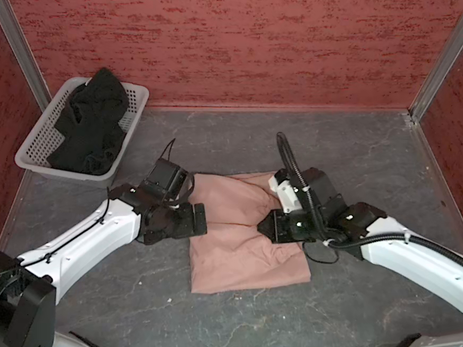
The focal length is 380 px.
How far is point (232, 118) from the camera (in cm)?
121.9
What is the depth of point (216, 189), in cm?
97.7
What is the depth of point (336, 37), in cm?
106.0
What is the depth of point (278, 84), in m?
1.190
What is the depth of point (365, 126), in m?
1.210
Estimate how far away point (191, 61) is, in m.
1.123
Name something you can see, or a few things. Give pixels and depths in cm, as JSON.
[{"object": "black shorts in basket", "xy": [100, 102], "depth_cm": 113.0}, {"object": "white perforated plastic basket", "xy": [136, 95], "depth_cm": 116.7}]
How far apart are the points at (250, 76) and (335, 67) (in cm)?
24.9
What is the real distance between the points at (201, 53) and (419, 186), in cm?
71.0
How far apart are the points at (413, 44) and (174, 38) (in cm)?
67.2
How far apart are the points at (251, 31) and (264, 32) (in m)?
0.034
